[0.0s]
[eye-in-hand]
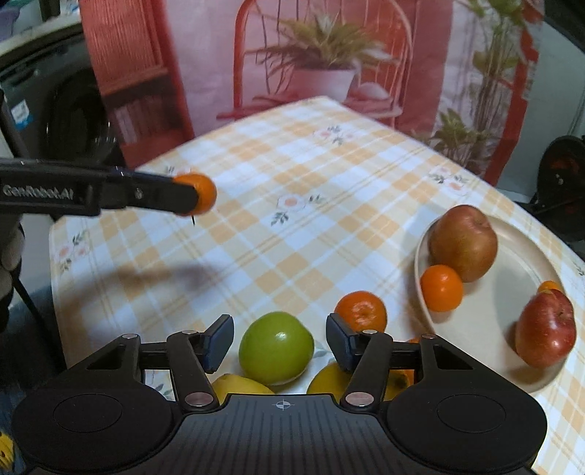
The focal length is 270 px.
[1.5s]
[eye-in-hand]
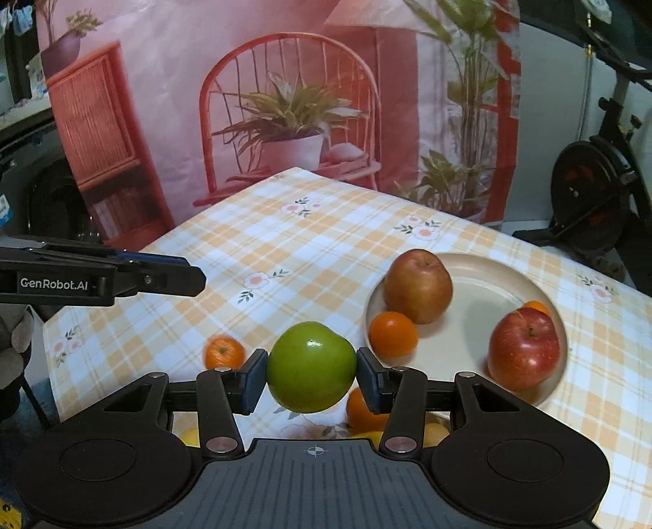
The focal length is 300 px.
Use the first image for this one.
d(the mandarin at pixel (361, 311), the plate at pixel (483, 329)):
0.124 m.
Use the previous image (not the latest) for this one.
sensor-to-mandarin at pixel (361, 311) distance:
0.174 m.
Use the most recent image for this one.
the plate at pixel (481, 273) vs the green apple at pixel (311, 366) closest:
The green apple.
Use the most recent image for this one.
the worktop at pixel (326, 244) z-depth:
0.393 m.
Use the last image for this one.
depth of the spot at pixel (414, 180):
0.768 m.
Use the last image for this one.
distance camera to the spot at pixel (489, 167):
0.764 m.
